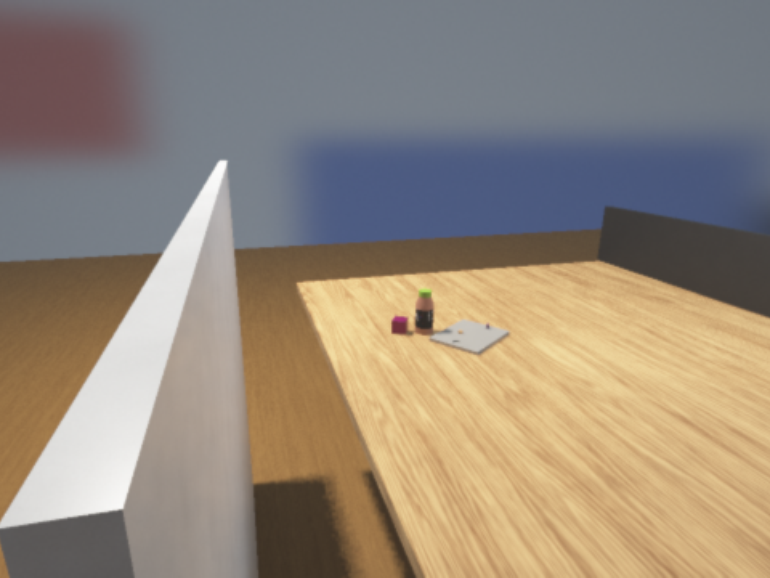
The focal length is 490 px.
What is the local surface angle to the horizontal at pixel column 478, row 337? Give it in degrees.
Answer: 1
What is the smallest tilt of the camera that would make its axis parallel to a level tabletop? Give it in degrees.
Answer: 17
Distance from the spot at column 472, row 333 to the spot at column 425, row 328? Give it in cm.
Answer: 11
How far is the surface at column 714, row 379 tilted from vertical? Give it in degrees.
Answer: 90
